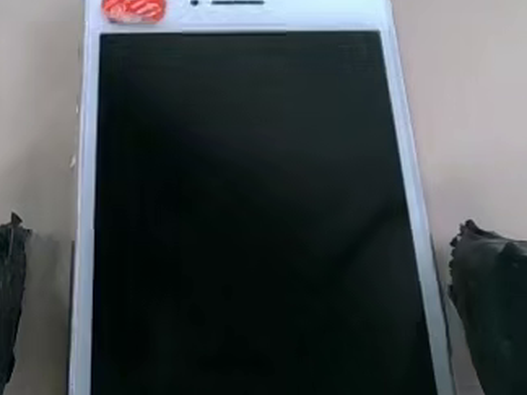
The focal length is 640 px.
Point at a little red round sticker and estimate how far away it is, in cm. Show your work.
Pixel: (129, 0)
Endpoints: (103, 1), (165, 1)
Span in pixels = 165 − 103 = 62 px
Real span ≈ 1.2 cm
Distance = focal length × real span / span in pixels = 640 × 1.2 / 62 = 12.4 cm
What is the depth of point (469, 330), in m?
0.095
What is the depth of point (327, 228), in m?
0.104
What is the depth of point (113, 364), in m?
0.091
